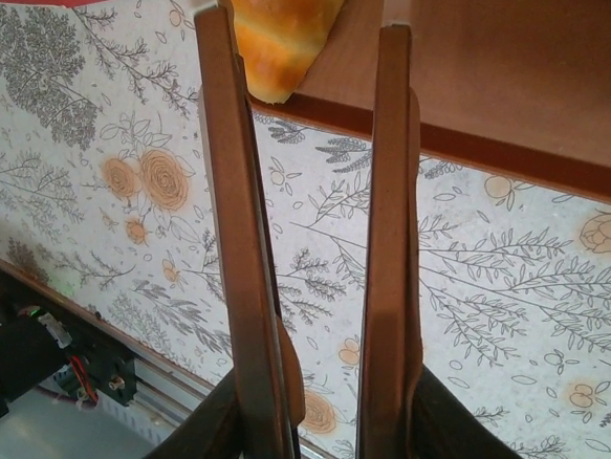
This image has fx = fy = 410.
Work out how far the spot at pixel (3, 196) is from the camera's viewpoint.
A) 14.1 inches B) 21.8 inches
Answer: A
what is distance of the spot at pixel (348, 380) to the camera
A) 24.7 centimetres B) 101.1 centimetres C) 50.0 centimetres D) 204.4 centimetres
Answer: A
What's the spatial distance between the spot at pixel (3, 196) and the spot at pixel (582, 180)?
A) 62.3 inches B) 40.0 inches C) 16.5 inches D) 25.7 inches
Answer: C
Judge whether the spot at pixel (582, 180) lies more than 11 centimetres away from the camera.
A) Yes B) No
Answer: A
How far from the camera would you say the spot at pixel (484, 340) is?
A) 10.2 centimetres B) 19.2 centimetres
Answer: B
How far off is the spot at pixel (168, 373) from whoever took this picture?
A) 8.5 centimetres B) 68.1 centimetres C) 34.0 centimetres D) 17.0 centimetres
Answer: C
